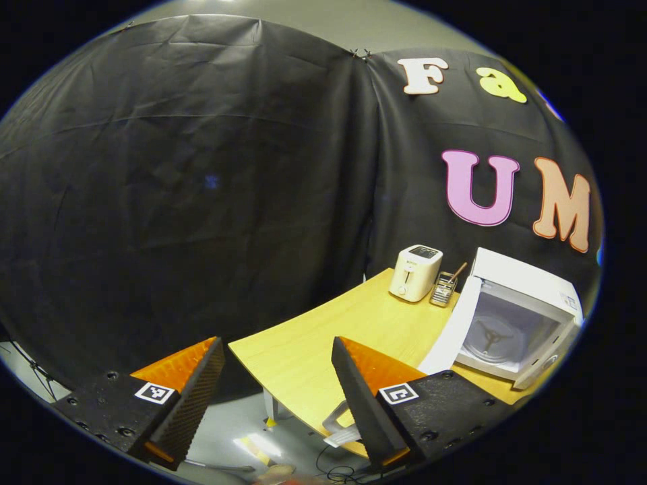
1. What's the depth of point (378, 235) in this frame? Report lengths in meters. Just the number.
0.954
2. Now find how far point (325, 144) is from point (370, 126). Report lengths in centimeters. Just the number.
32.5
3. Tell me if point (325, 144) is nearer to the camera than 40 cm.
No.
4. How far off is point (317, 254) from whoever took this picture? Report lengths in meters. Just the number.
0.747
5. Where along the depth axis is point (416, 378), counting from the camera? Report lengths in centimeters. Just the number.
8.0
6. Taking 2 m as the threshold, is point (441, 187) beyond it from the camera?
No.
